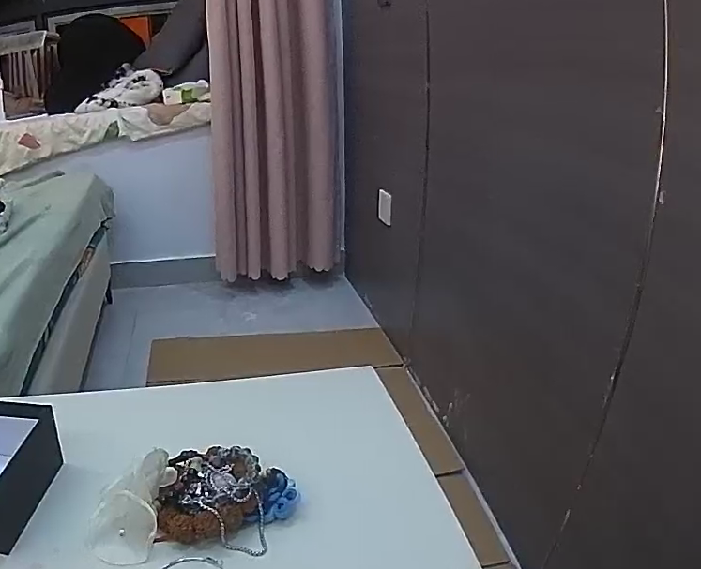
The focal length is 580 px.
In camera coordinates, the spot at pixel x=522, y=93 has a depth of 0.92 metres.
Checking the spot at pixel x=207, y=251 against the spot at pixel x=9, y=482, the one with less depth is the spot at pixel x=9, y=482.
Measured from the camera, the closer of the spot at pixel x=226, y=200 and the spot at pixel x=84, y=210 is the spot at pixel x=84, y=210.
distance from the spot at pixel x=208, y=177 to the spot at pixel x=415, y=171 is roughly 0.84 metres
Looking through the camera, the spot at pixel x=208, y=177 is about 1.94 metres away.
